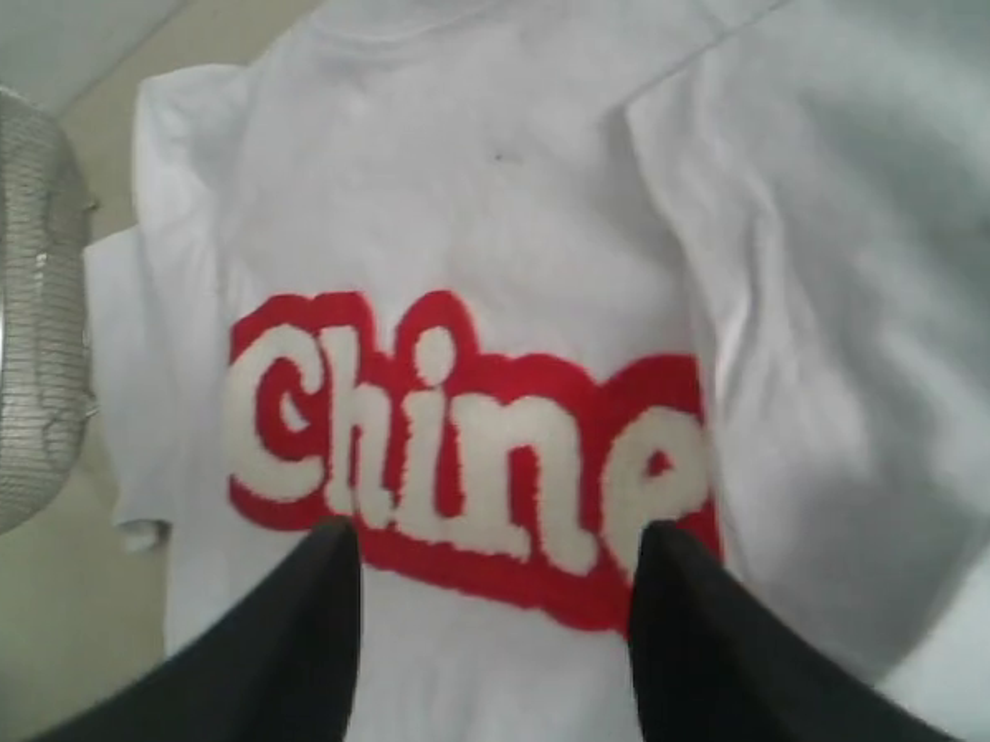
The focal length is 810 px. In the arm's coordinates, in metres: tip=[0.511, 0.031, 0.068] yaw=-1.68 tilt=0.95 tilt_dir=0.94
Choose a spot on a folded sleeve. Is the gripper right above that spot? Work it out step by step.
Folded sleeve: pixel (835, 380)
Spot straight below the gripper: (730, 543)
Offset right in the picture ≈ 0.022 m
Offset up in the picture ≈ 0.031 m
Picture right, in the arm's axes = (cos(yaw), sin(yaw)) = (cos(-1.68), sin(-1.68)) = (-0.109, -0.994)
Picture up, in the arm's axes = (-sin(yaw), cos(yaw)) = (0.994, -0.109)
Move = offset right · picture right + offset up · picture up = 0.022 · (-0.109, -0.994) + 0.031 · (0.994, -0.109) = (0.028, -0.025) m
New position = tip + move = (0.511, 0.031) + (0.028, -0.025) = (0.539, 0.006) m
Length of the move = √(0.028² + (-0.025)²) = 0.038 m
Lined up (within 0.02 m)? 0.038 ≥ 0.02, so no
